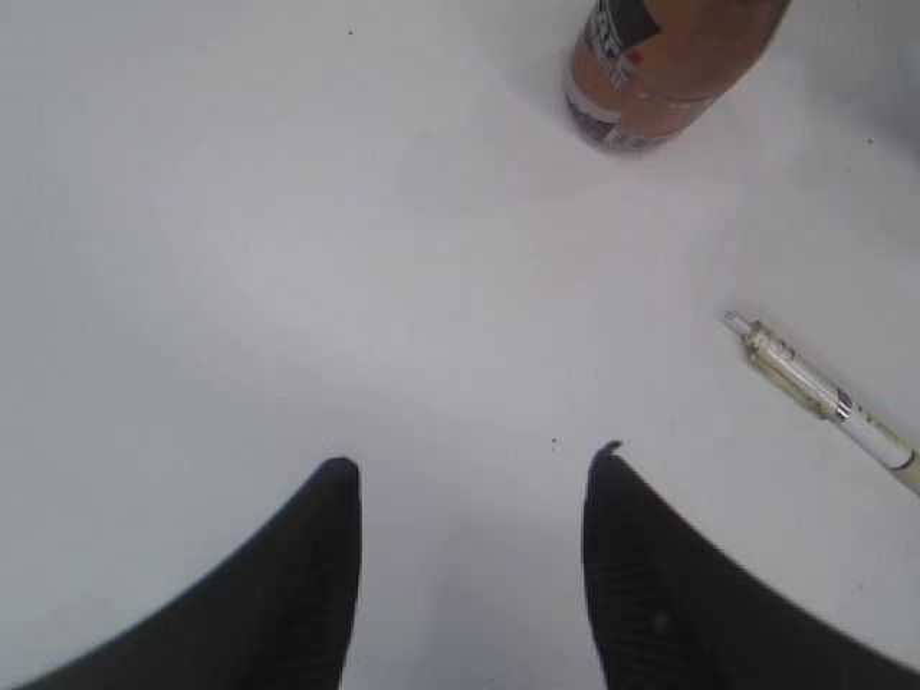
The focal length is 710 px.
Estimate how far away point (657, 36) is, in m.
0.222
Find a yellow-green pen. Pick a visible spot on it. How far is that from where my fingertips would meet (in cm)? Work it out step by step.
Where the fingertips would meet: pixel (473, 507), depth ~ 12.0 cm
Yellow-green pen: pixel (822, 401), depth ~ 29.4 cm
Forward = object depth - fingertip depth = 29.4 - 12.0 = 17.4 cm
Right of the fingertips ~ 14.7 cm
Down from the fingertips ~ 0.1 cm
Straight-line distance = sqrt(forward**2 + right**2 + down**2) = sqrt(17.4**2 + 14.7**2 + 0.1**2) = 22.8 cm
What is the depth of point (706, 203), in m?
0.306
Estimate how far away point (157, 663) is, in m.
0.064
